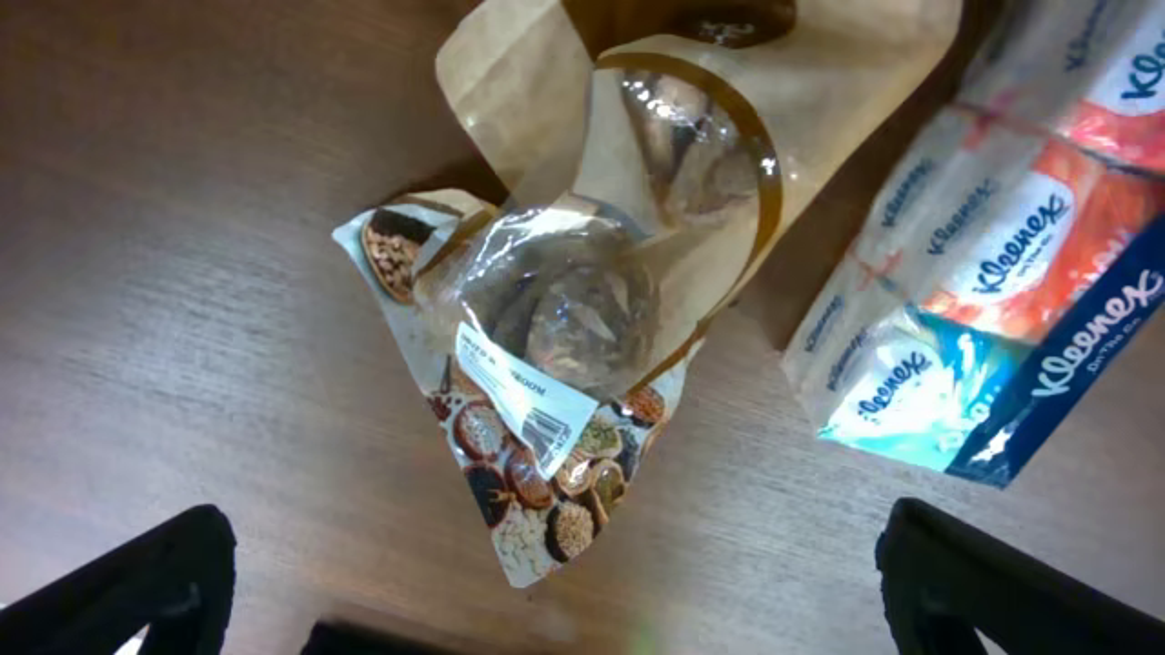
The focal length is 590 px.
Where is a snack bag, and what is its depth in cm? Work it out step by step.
Location: (665, 155)
Edge pixels: (443, 87), (734, 293)
Size in the image = sqrt((734 - 443)^2 + (293 - 87)^2) = 357 px
Real size ≈ 10.2 cm
Depth = focal length * real size / size in the image = 590 * 10.2 / 357 = 16.9 cm
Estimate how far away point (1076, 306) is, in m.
0.167
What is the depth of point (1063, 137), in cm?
14.8
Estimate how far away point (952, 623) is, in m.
0.083
